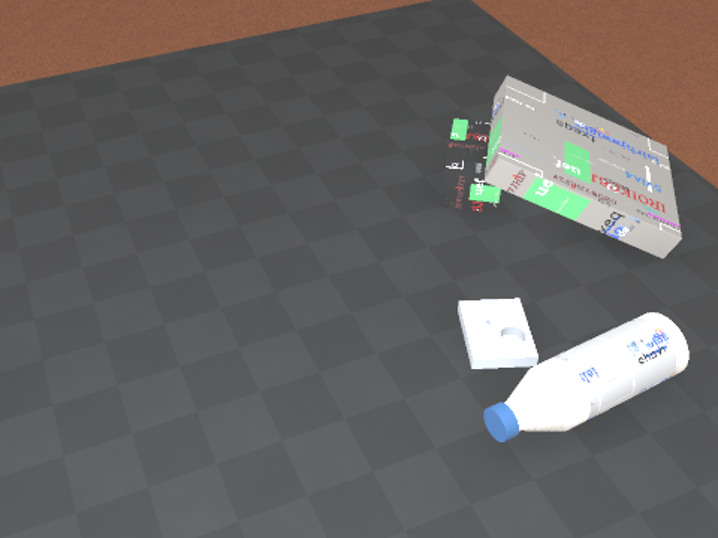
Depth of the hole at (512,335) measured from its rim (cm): 1.1
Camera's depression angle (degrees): 42
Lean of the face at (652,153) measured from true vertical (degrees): 70
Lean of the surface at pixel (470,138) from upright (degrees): 90
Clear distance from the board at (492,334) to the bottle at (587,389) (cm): 2.4
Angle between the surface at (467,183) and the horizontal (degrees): 90
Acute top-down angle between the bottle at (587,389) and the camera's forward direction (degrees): 59
